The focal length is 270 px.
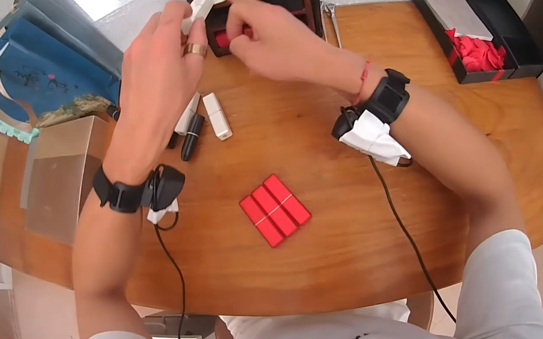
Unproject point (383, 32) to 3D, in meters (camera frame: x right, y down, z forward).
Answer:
(0.197, -0.230, 0.383)

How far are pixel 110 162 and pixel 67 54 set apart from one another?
285 mm

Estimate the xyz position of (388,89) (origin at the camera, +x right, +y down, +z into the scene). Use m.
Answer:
(0.115, -0.075, 0.233)

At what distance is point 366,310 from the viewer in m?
0.388

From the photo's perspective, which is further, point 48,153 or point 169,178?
point 48,153

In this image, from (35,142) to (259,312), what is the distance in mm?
653

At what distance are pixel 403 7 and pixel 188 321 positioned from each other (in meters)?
1.033

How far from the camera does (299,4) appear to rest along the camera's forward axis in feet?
1.071

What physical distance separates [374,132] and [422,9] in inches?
14.25

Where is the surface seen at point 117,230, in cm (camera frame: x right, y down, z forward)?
(-16.3, 6.9, 24.7)

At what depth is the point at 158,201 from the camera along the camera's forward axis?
27.7 centimetres

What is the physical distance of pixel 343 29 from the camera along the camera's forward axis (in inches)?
15.74

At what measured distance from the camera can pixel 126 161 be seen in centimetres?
23.1

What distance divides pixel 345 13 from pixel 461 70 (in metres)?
0.232

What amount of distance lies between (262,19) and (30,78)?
40.0 cm

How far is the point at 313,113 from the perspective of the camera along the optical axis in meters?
0.379

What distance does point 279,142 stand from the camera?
37.5cm

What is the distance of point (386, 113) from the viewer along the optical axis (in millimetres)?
247

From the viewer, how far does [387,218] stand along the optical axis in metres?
0.325
